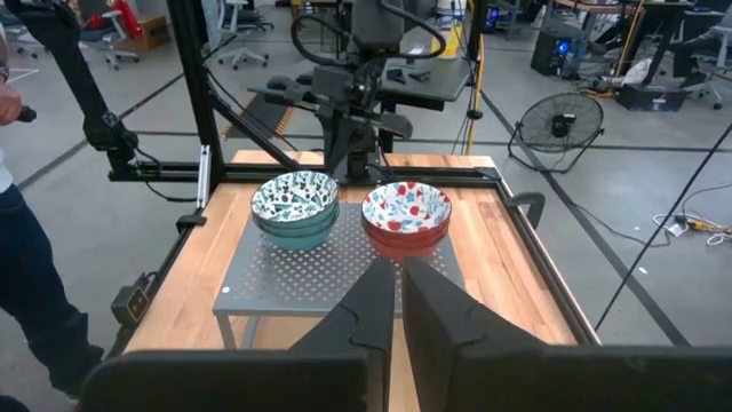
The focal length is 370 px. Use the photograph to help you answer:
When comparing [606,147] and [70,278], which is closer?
[70,278]

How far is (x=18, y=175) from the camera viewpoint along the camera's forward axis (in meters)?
2.460

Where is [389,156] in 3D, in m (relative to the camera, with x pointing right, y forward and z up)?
(0.081, 1.092, 0.153)

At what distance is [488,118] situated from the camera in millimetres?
3577

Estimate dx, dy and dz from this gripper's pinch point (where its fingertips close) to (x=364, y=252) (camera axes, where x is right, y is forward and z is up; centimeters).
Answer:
(-0.7, 43.2, -4.6)

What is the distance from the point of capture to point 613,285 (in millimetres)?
1874

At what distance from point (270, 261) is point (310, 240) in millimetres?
71

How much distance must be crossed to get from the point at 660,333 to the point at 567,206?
3.180 feet

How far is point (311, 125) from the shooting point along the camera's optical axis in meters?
3.220

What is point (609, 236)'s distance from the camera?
2190 mm

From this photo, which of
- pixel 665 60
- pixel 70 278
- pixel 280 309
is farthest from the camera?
pixel 665 60

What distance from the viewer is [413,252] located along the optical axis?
466 mm

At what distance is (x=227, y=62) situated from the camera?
460.9 cm

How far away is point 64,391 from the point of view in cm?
126.6

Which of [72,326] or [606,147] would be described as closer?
[72,326]

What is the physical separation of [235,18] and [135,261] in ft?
11.882

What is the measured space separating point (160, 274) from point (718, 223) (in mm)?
3097

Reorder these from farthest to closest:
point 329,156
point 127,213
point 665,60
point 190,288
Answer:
point 665,60, point 127,213, point 190,288, point 329,156

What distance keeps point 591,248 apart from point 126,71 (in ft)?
16.188

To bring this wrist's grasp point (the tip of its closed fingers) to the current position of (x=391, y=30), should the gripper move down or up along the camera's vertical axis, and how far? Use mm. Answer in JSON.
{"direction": "up", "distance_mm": 226}

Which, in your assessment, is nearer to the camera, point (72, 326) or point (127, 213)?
point (72, 326)

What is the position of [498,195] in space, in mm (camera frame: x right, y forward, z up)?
(348, 945, 33)

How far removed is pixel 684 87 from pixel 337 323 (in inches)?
211.76

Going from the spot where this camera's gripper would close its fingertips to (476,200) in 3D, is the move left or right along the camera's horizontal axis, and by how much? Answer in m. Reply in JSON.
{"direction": "right", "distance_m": 0.276}

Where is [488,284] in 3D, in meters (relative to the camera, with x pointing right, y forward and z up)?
(0.243, 0.706, -0.146)

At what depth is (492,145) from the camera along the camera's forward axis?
10.186 feet

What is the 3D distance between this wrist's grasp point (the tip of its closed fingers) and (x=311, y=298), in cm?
37.8
